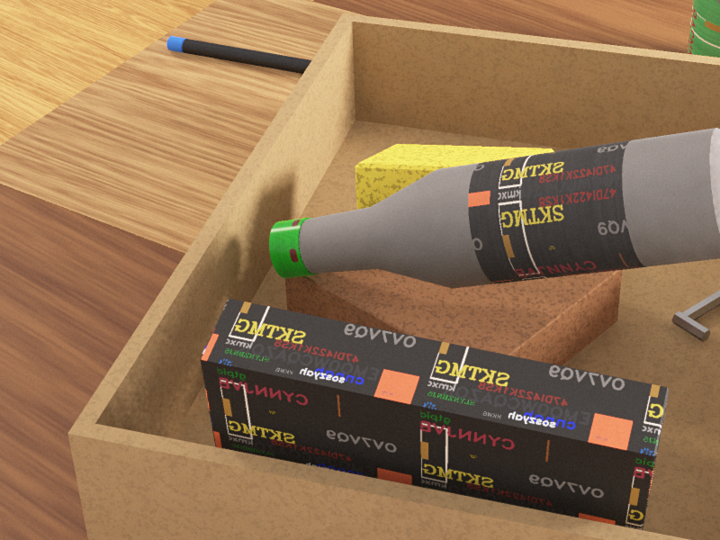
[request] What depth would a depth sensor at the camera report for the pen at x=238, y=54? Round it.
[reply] 1.06 m.
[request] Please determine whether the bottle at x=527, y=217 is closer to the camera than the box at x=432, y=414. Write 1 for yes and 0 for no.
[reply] 0
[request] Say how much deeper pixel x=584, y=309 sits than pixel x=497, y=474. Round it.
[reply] 0.16 m.
